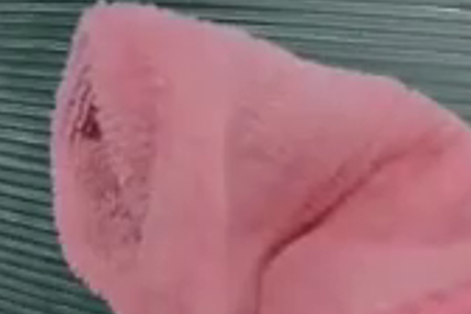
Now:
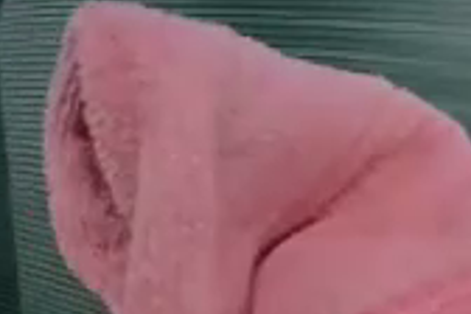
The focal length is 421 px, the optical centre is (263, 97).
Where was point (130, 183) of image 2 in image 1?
moved
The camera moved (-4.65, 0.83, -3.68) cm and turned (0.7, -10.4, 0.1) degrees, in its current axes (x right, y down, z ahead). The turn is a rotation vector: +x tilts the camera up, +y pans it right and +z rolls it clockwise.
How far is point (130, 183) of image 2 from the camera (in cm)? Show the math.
In image 1: it moved, so can't triangulate
Estimated depth: about 7.5 cm
